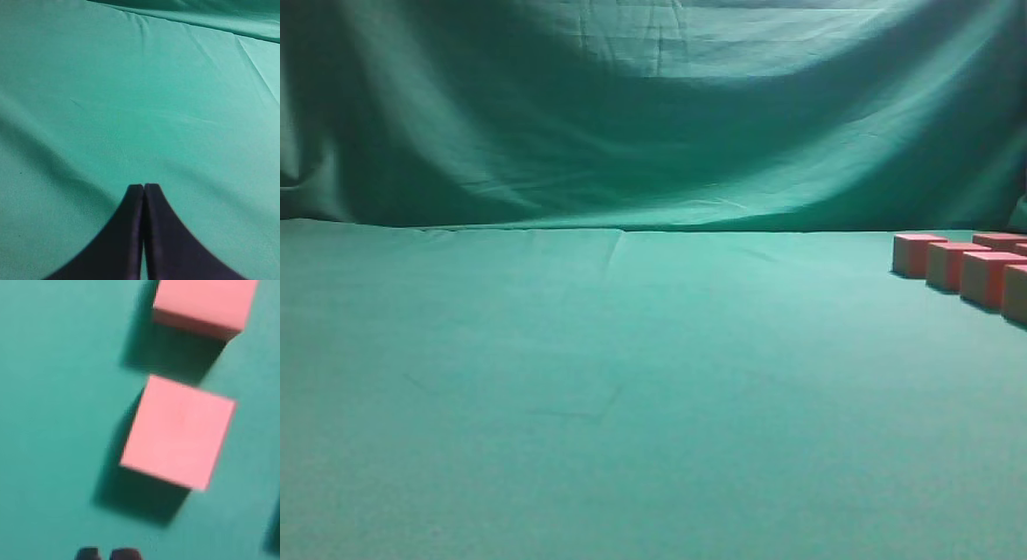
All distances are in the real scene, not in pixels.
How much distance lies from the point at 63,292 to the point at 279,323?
0.264ft

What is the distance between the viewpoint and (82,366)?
0.199 m

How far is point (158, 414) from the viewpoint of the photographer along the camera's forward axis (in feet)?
0.568

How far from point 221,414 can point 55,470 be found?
0.224ft

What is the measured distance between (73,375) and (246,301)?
0.223 ft

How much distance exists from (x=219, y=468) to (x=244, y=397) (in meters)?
0.028

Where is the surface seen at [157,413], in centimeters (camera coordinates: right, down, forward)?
(0.6, -0.2, 17.3)

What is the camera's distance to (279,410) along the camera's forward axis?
0.199m

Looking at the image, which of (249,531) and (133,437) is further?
(249,531)

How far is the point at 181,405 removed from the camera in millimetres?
172

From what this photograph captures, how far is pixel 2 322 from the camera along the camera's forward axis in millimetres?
199

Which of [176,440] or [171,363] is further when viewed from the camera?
[171,363]

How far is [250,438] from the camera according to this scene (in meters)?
0.199

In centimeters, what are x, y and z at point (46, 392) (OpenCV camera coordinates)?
(-3.5, -1.0, 19.9)

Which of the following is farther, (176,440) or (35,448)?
(35,448)

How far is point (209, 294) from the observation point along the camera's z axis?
0.173 m

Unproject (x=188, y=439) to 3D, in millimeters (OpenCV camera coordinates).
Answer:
(16, 7, 173)

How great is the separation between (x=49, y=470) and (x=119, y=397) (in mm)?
38

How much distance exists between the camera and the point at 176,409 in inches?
6.79

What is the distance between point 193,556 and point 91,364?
8.2cm

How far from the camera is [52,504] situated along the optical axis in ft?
0.655
